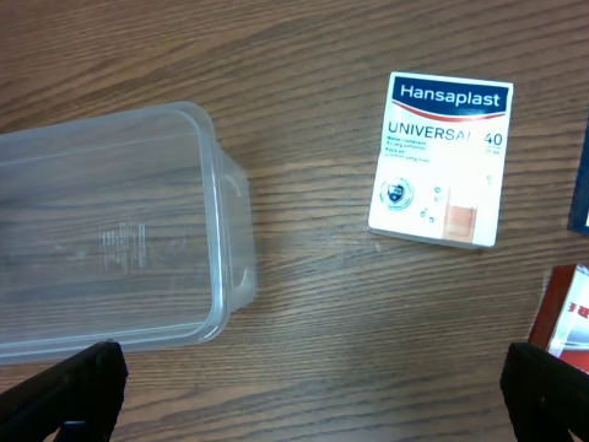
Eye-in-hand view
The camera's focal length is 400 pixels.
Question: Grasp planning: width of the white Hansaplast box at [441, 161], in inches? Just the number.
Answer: 3.0

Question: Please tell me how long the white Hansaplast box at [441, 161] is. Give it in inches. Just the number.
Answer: 4.3

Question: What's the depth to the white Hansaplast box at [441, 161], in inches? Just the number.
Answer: 10.1

